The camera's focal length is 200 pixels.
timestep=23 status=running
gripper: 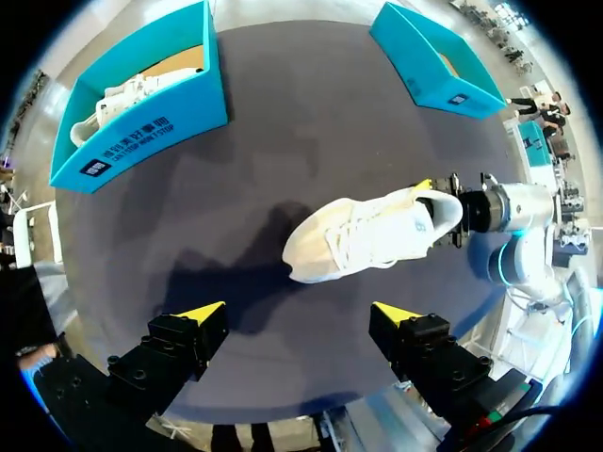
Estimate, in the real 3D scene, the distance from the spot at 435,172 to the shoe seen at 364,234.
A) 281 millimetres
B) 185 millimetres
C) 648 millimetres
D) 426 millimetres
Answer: A
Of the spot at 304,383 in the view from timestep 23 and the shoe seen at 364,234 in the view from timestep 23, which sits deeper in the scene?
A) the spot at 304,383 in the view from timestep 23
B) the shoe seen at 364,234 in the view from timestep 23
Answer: A
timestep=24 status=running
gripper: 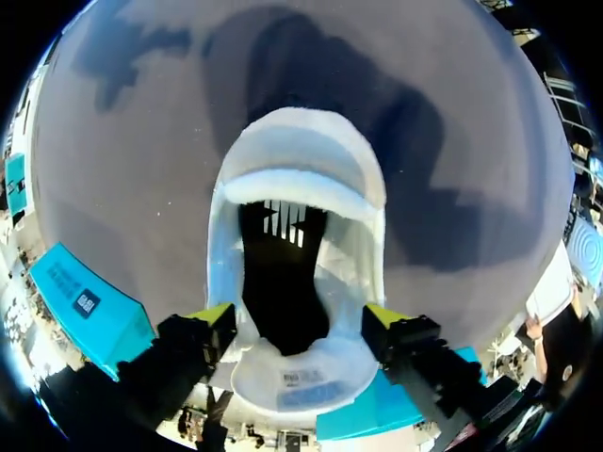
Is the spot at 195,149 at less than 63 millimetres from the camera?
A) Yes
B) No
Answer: B
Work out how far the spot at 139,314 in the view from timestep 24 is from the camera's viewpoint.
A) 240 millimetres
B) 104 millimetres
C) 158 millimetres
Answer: A
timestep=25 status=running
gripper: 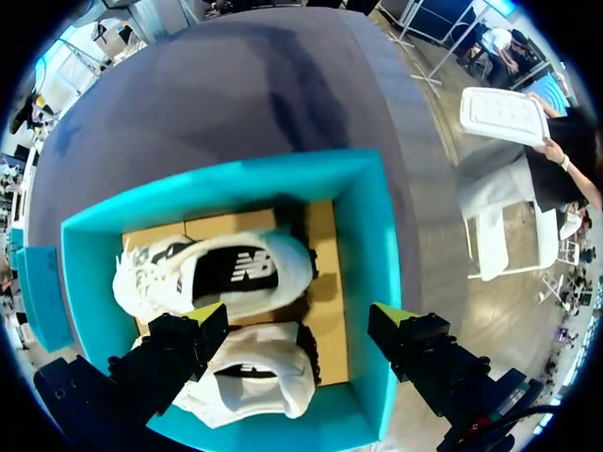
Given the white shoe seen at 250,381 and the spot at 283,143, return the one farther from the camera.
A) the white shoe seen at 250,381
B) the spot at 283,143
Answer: B
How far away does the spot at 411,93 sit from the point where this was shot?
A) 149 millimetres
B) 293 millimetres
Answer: B
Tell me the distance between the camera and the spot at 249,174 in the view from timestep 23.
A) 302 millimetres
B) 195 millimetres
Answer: A
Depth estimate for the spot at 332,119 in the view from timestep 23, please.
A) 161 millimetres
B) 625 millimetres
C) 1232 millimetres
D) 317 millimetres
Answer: D
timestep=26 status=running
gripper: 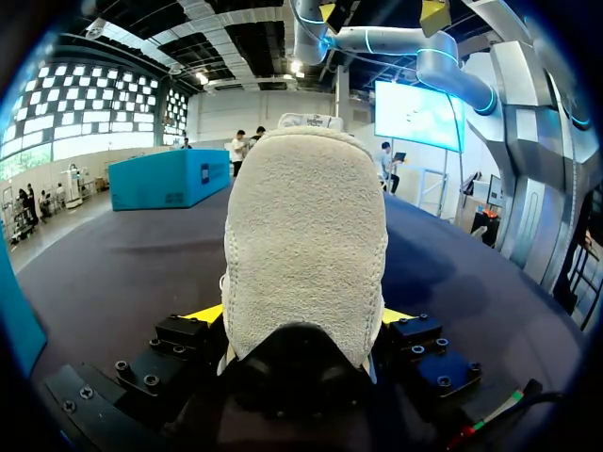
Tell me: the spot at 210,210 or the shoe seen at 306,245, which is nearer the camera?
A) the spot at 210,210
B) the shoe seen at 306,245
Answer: B
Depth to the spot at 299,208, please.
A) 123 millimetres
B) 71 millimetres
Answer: B
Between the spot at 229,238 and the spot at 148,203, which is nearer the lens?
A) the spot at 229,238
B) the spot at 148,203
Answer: A
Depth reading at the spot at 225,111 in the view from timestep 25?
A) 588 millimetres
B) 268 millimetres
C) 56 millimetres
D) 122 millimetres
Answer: B
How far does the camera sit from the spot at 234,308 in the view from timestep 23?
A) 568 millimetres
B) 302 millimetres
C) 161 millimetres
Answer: B
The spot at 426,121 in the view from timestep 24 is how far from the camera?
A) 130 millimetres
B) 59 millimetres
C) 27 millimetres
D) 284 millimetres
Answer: A
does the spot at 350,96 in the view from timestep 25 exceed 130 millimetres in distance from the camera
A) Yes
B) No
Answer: A
